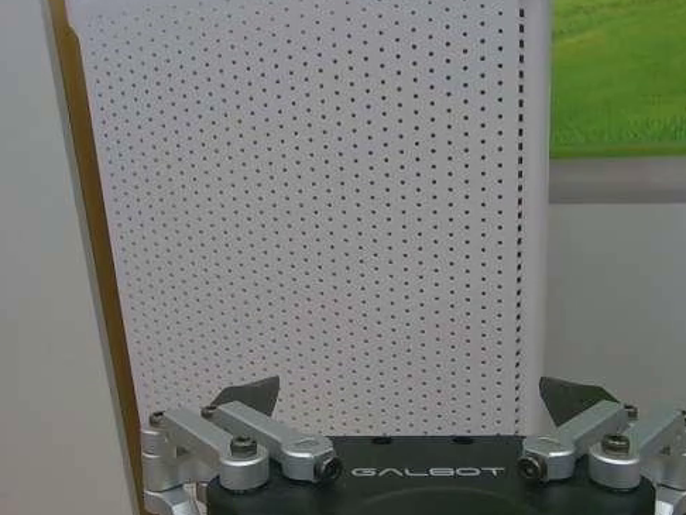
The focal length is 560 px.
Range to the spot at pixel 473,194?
57 cm
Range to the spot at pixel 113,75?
69 cm
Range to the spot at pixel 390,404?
67 cm
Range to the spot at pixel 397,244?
62 cm
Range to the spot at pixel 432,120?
57 cm
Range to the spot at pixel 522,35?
52 cm
